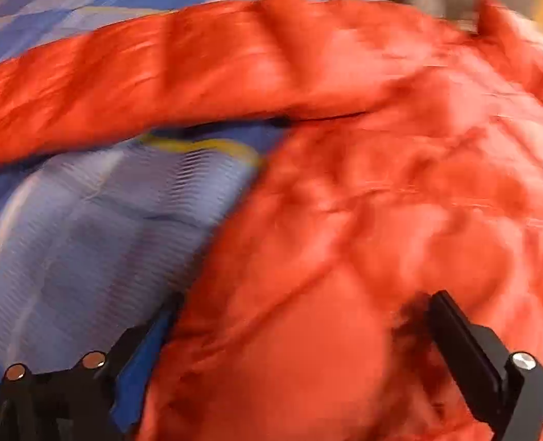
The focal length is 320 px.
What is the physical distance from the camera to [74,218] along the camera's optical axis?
0.148 meters

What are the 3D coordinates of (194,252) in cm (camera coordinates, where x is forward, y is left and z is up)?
(13.6, 3.4, -1.4)

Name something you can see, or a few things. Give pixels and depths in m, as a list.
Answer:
- orange puffer jacket [411, 196]: 0.126 m

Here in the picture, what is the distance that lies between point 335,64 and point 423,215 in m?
0.096

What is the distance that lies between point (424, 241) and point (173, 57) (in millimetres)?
162

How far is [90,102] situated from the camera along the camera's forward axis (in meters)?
0.144

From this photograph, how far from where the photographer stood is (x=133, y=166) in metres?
0.164

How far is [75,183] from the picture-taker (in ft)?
0.513

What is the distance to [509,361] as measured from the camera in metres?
0.061

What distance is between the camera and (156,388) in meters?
0.087

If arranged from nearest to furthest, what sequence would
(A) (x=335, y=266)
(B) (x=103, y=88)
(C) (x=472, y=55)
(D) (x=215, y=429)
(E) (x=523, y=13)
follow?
1. (D) (x=215, y=429)
2. (A) (x=335, y=266)
3. (B) (x=103, y=88)
4. (C) (x=472, y=55)
5. (E) (x=523, y=13)

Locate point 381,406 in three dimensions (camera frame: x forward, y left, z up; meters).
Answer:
(0.084, -0.033, -0.059)

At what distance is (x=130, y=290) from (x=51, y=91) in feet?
0.465

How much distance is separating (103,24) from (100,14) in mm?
34

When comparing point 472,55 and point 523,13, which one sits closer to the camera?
point 472,55

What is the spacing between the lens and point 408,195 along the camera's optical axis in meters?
0.126

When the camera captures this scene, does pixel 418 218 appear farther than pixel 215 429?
Yes

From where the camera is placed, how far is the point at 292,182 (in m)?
0.130
